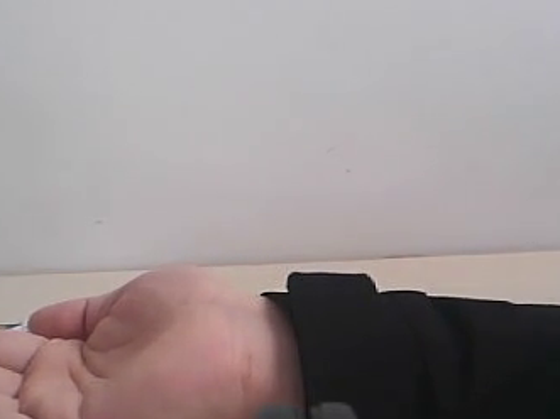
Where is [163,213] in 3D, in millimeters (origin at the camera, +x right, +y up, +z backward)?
(-93, -4, -670)

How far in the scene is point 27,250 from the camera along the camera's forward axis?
2.245 feet

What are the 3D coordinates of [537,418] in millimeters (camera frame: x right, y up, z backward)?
(85, -69, -272)

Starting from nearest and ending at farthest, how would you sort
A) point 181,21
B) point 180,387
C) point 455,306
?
1. point 180,387
2. point 455,306
3. point 181,21

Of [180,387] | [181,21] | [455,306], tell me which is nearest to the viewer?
[180,387]

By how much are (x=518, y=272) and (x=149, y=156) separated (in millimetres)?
308

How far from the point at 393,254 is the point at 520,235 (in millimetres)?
107

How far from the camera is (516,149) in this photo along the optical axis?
2.140ft

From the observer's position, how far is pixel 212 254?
2.263 ft

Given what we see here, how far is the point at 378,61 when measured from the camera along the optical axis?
2.005 feet

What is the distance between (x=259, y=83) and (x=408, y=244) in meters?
0.187

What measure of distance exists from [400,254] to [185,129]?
0.207 metres

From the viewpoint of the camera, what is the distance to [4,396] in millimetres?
290

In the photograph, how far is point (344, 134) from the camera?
640 mm

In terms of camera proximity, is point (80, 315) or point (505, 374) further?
point (80, 315)

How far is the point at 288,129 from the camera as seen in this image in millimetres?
637

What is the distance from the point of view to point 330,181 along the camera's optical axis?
0.660m

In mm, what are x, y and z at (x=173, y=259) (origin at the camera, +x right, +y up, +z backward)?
(-88, -41, -692)

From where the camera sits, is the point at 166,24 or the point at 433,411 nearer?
the point at 433,411

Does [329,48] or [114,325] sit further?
[329,48]

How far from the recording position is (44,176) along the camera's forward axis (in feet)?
2.139

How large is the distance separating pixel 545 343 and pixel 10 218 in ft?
1.614

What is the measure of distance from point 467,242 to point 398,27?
0.649 feet
